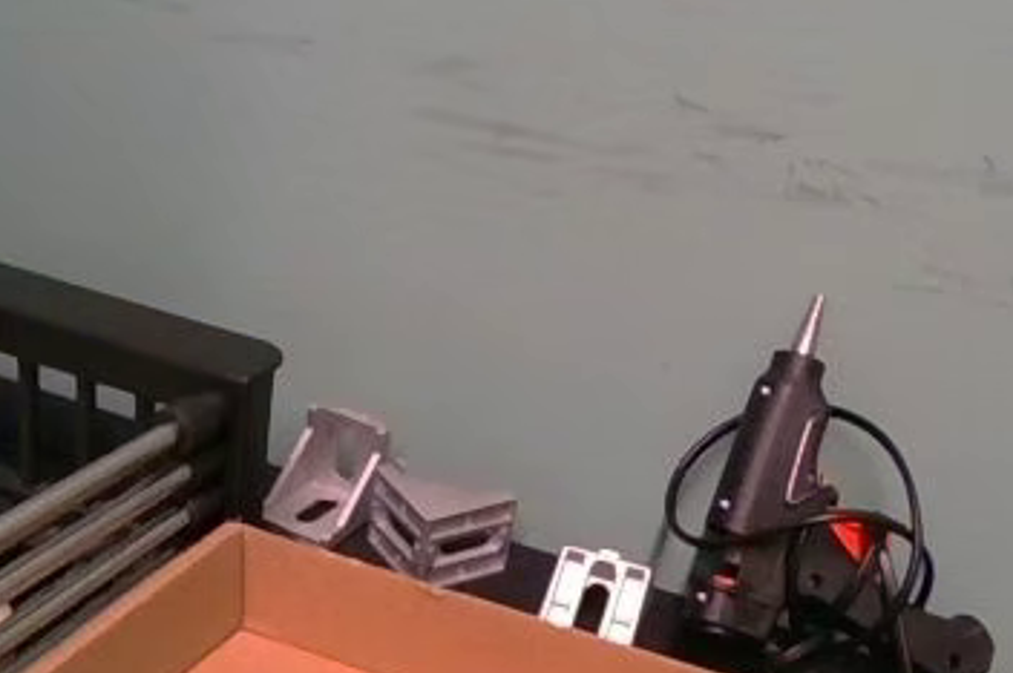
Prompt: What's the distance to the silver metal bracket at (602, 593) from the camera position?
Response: 16.1 in

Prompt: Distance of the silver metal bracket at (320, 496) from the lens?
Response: 17.9 in

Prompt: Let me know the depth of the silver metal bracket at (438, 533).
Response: 16.1 in

